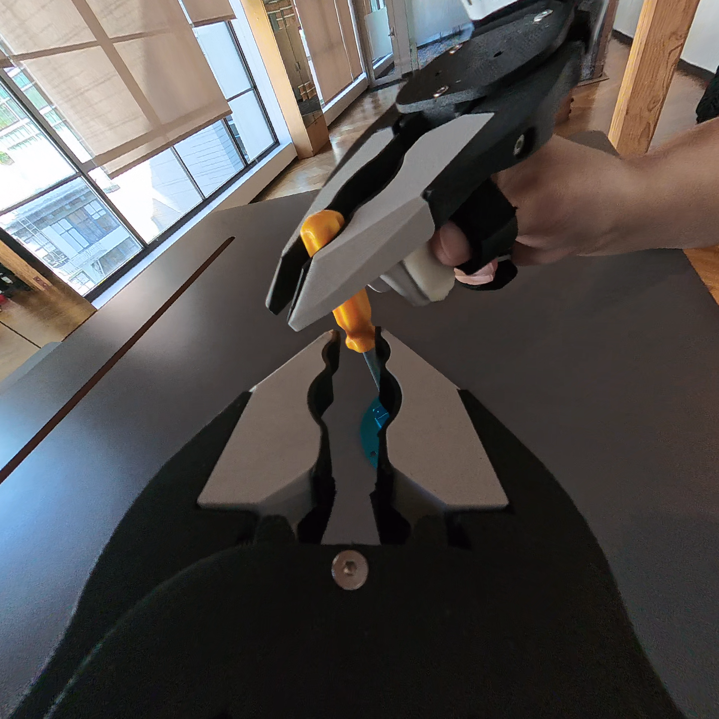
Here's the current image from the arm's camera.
Find the real distance, not the image one, between the point at (266, 163) and the point at (15, 234).
3412 mm
If I'm looking through this camera, how far away is the point at (426, 155)?
109 mm
How far away from the viewer does the point at (713, 315) sit?
202 mm
I'm trying to figure out if the point at (266, 163) or the point at (508, 620) is closer to the camera. Which?
the point at (508, 620)
How far off is the point at (408, 387) from whoever took this picture?
96 mm
